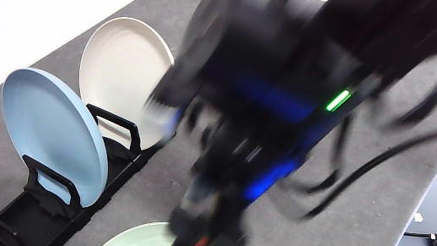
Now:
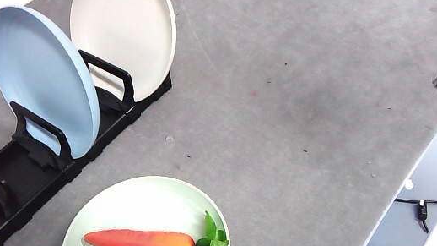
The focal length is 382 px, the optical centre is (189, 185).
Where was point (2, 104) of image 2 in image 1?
[15, 157]
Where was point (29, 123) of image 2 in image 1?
[40, 174]
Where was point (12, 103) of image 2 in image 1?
[24, 156]
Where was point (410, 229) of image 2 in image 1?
out of view
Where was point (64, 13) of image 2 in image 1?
[73, 68]
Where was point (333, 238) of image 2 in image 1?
out of view
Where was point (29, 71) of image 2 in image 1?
[40, 126]
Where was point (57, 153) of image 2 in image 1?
[67, 202]
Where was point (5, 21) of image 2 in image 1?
[18, 82]
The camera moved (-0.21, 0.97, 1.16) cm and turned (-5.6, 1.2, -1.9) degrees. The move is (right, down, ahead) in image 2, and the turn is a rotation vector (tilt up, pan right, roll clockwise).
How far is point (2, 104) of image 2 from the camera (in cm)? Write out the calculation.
Same point in image 1: (15, 157)
Lens distortion: small
With the camera's turn undone = (15, 157) rotated by (5.6, -1.2, 1.9) degrees = (5, 113)
Shift in y = 113 - 104 = 9 px, too small to triangulate
Depth ≈ 65.0 cm
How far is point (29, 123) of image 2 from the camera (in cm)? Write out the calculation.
Same point in image 1: (40, 174)
Lens distortion: small
With the camera's turn undone = (40, 174) rotated by (5.6, -1.2, 1.9) degrees = (30, 131)
Shift in y = 131 - 123 = 8 px, too small to triangulate
Depth ≈ 56.4 cm
